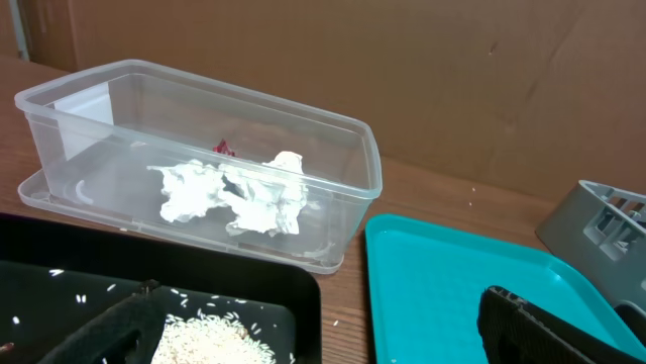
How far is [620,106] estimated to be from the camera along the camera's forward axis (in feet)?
1.937

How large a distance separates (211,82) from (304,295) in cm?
29.4

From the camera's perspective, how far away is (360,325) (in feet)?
0.966

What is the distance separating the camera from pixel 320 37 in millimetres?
553

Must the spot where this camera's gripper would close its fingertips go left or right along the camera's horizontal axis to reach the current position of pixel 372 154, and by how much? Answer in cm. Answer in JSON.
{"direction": "right", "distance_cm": 5.3}

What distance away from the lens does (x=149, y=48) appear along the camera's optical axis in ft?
1.894

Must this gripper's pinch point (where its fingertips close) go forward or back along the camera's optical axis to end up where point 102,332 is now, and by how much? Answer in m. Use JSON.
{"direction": "back", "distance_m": 0.027}

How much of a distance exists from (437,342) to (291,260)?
15.7cm

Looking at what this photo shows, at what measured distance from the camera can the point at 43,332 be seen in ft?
0.714

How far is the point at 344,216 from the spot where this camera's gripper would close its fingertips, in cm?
20.4

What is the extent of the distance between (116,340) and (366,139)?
352 millimetres

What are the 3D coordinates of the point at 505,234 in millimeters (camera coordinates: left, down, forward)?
(-284, 80, 510)

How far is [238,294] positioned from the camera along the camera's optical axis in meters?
0.280

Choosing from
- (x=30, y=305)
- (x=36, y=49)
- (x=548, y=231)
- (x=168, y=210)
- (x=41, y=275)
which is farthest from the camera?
(x=36, y=49)

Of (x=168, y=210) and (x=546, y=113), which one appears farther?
(x=546, y=113)

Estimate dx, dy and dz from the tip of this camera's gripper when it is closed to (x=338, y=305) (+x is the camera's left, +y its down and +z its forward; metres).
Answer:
(-0.015, 0.081, 0.211)

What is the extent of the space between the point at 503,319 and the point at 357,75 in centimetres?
54.7

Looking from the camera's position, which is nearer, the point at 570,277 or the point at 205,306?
the point at 205,306

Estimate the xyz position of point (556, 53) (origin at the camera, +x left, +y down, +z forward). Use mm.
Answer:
(-394, -219, 548)

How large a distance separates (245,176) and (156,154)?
0.075m

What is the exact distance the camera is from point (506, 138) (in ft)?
2.063

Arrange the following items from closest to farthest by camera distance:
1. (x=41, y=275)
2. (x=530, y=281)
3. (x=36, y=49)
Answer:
(x=41, y=275) → (x=530, y=281) → (x=36, y=49)

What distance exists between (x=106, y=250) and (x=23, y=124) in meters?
0.296

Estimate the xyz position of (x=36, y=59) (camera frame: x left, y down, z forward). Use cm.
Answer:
(52.9, -22.8, 59.9)

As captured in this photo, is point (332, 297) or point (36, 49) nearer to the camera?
point (332, 297)

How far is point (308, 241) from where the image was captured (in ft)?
1.052

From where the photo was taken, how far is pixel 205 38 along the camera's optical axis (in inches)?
22.25
